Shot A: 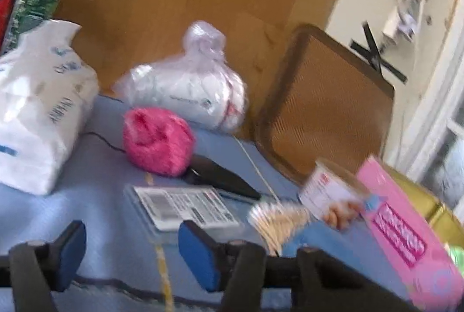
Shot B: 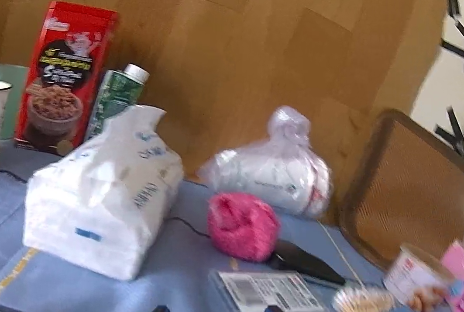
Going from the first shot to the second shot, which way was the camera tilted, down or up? up
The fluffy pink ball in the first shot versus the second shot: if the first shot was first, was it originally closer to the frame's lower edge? no
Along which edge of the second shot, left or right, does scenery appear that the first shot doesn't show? left
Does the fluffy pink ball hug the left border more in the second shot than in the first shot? no
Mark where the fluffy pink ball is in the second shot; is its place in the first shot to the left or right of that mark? left
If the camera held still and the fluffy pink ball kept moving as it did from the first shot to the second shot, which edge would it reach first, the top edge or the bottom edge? the bottom edge
